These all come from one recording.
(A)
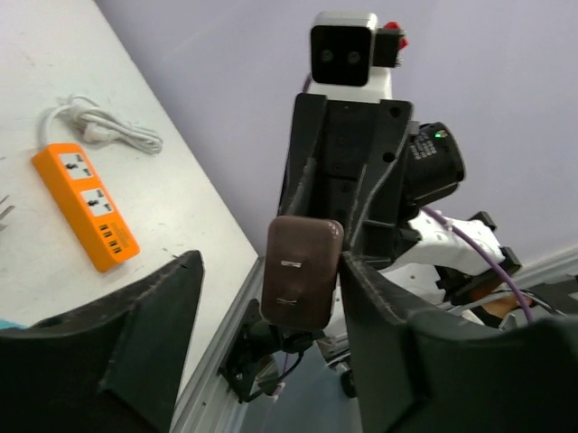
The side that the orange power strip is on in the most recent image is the left.
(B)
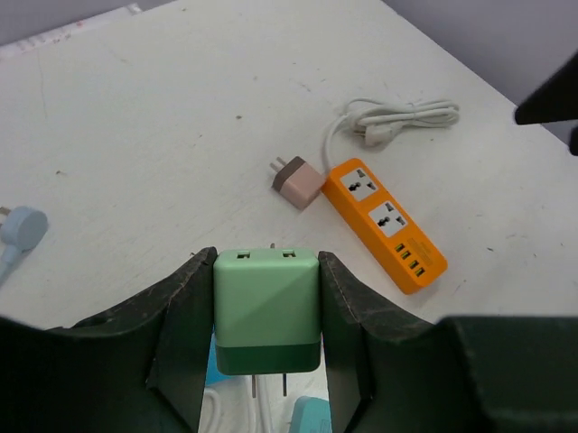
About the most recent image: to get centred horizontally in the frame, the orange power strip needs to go left.
